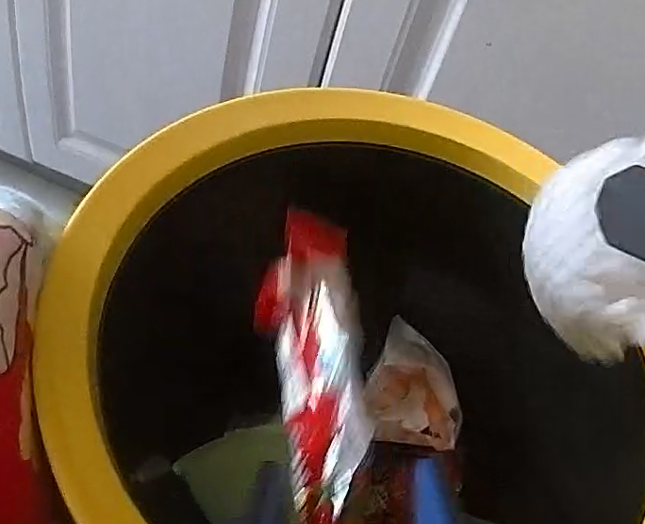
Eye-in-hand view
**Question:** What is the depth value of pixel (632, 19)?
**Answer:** Around 0.363 m

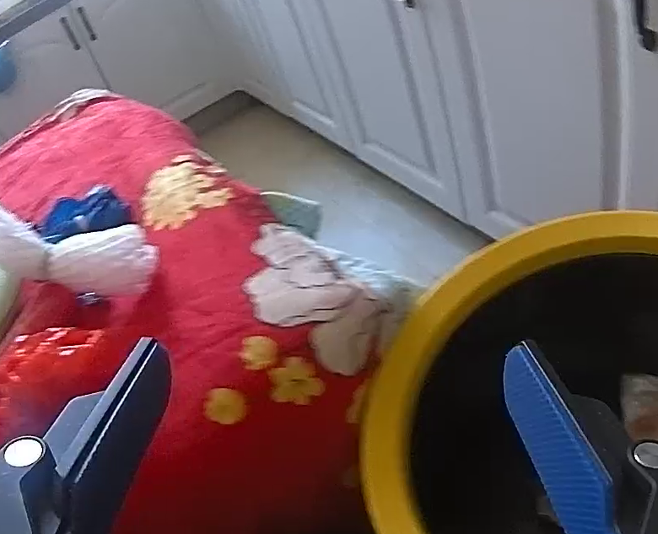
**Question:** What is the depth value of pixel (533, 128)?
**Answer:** Around 0.627 m

